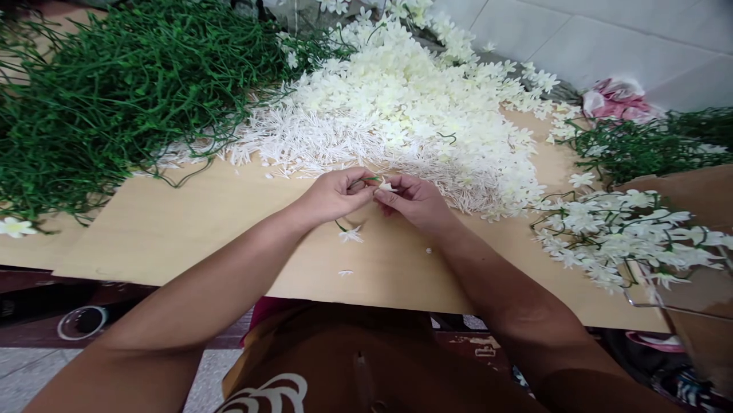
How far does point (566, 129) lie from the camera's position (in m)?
0.38

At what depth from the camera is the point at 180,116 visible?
21.9 cm

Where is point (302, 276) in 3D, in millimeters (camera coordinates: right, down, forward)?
(-72, 112, 221)

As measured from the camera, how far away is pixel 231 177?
251 mm

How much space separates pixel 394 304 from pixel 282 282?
0.14 meters

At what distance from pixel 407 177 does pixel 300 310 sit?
0.36 m

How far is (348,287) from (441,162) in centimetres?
27.6

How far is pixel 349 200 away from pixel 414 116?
24.9 centimetres

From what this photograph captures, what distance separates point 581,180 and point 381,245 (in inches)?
15.88

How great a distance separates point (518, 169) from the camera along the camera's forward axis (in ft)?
1.00

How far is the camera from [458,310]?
0.22m

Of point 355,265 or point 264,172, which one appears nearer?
point 355,265

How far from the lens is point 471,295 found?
0.708 ft

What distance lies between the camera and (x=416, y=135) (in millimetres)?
279

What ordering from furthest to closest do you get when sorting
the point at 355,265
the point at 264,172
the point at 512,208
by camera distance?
the point at 512,208 → the point at 264,172 → the point at 355,265

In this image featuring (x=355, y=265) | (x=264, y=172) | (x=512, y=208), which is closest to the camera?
(x=355, y=265)

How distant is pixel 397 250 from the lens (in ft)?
0.80

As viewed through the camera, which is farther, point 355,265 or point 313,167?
point 313,167

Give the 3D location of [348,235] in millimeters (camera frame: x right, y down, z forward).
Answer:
(-15, 44, 211)

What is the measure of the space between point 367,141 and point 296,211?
0.20 metres

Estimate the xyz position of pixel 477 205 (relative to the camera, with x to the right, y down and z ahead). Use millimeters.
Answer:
(182, -4, 283)

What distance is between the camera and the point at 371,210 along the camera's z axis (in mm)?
258
